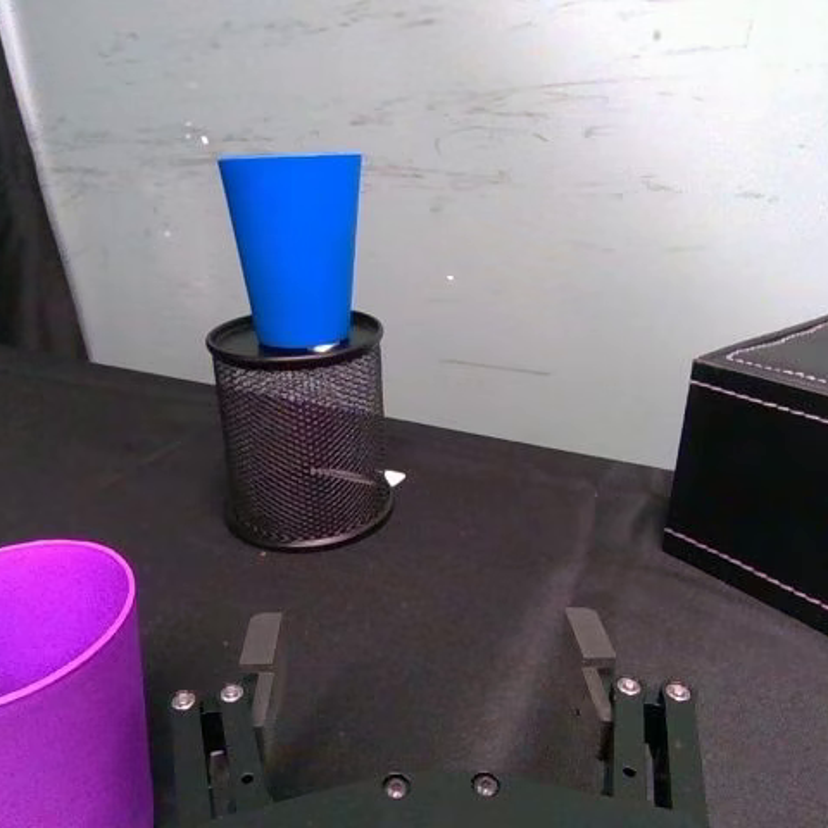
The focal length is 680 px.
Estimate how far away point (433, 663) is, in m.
0.26
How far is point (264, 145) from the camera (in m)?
0.77
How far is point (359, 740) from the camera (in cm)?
22.4
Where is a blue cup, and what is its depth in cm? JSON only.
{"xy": [292, 202], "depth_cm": 27.5}
